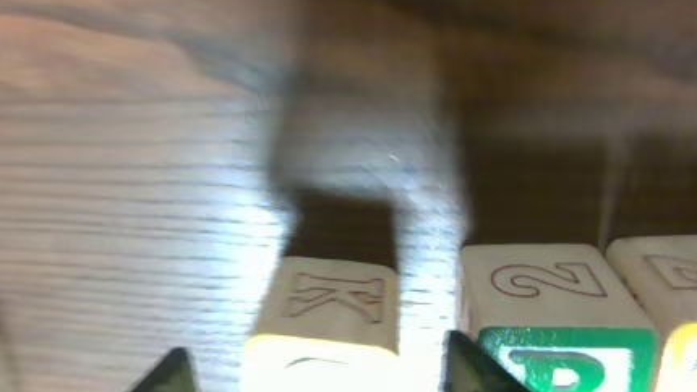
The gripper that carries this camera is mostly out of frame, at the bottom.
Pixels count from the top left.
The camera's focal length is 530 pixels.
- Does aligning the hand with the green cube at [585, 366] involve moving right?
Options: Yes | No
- Yes
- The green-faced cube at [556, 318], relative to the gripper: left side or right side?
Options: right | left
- right
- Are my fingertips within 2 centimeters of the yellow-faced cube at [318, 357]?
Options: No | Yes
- Yes
